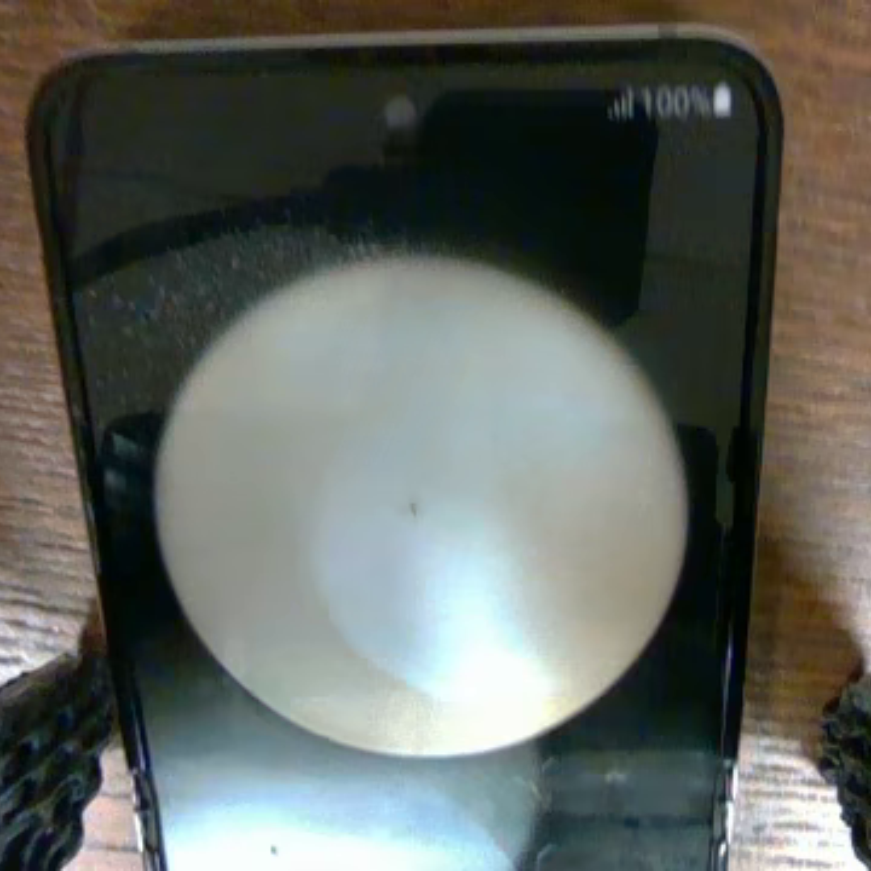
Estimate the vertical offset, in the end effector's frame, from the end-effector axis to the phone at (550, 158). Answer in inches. up 2.5 inches
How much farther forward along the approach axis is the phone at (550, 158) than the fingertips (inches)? about 0.3 inches
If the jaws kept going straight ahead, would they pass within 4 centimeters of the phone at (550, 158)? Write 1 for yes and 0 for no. 0
